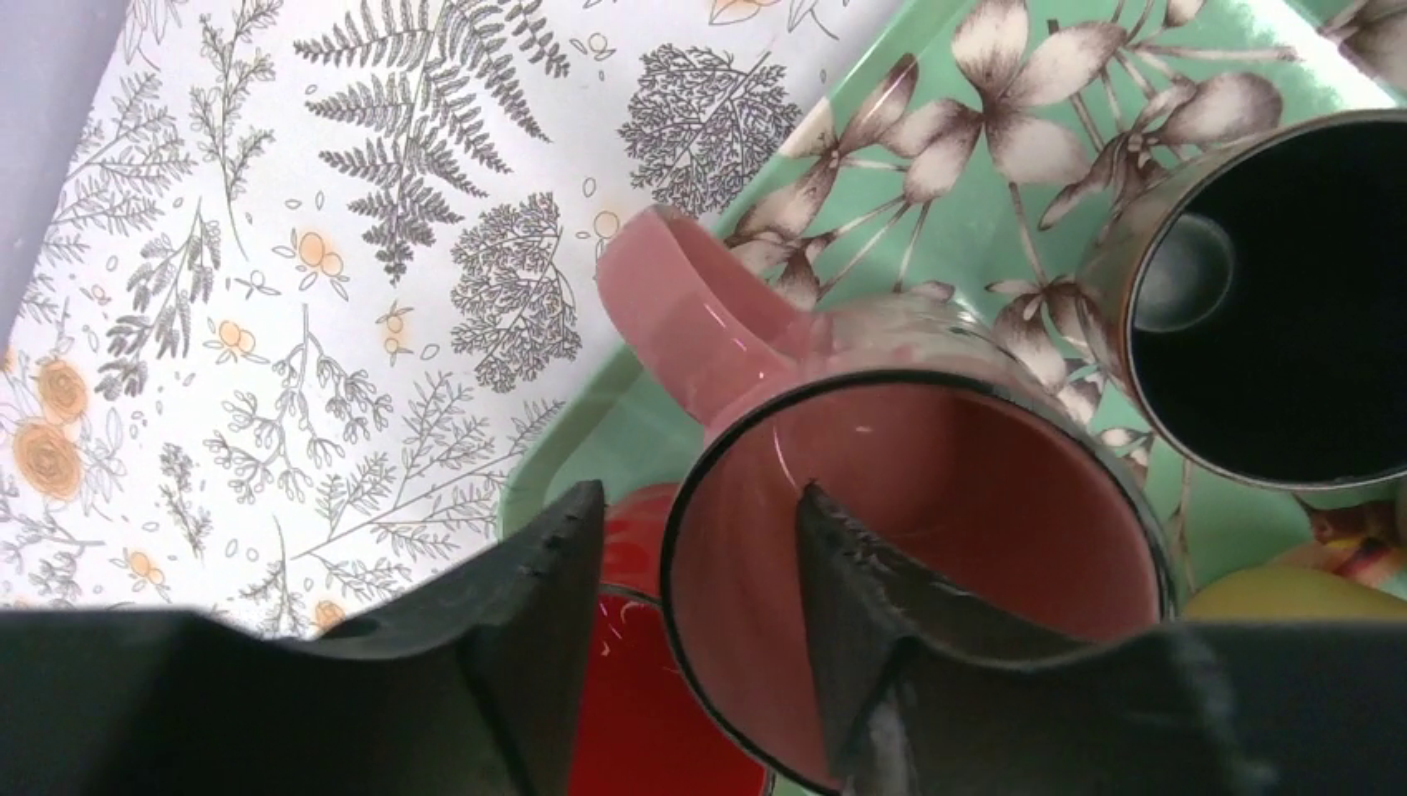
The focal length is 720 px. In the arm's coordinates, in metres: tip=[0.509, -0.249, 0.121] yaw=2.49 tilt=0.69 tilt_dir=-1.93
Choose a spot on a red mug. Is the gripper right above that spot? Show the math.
Red mug: at (652, 750)
Spot straight below the gripper: (696, 495)
Gap right in the image ≈ -0.024 m
Gap up in the image ≈ -0.099 m
Image right, in the arm's axes = (cos(yaw), sin(yaw)) = (cos(2.49), sin(2.49)) = (-0.795, 0.606)
Image up, in the arm's axes = (-sin(yaw), cos(yaw)) = (-0.606, -0.795)
Move = gap right × image right + gap up × image up = -0.024 × (-0.795, 0.606) + (-0.099) × (-0.606, -0.795) = (0.079, 0.064) m
Target = tip + move = (0.509, -0.249) + (0.079, 0.064) = (0.588, -0.185) m
Distance to move = √(0.079² + 0.064²) = 0.102 m
Lined up (within 0.02 m)? 0.102 ≥ 0.02, so no
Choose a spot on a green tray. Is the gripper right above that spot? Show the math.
Green tray: at (623, 438)
Spot straight below the gripper: (696, 495)
Gap right in the image ≈ -0.052 m
Gap up in the image ≈ -0.017 m (measured parallel to the ground, though from here the point appears above the landing spot)
Image right, in the arm's axes = (cos(yaw), sin(yaw)) = (cos(2.49), sin(2.49)) = (-0.795, 0.606)
Image up, in the arm's axes = (-sin(yaw), cos(yaw)) = (-0.606, -0.795)
Move = gap right × image right + gap up × image up = -0.052 × (-0.795, 0.606) + (-0.017) × (-0.606, -0.795) = (0.052, -0.018) m
Target = tip + move = (0.509, -0.249) + (0.052, -0.018) = (0.561, -0.267) m
Distance to move = √(0.052² + (-0.018)²) = 0.055 m
Lined up (within 0.02 m)? 0.055 ≥ 0.02, so no
